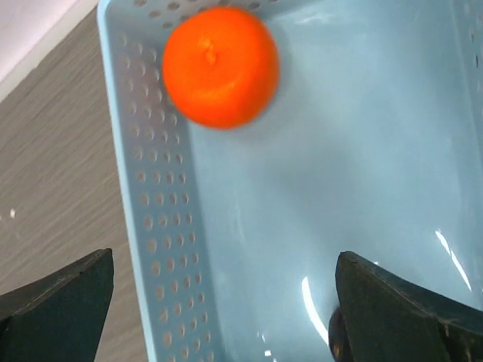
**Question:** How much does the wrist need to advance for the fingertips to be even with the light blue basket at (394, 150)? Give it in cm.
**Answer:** about 10.5 centimetres

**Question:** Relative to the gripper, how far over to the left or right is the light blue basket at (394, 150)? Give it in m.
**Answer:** right by 0.108 metres

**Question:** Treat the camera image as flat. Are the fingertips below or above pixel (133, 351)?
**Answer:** above

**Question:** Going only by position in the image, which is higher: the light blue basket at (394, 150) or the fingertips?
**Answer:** the light blue basket at (394, 150)

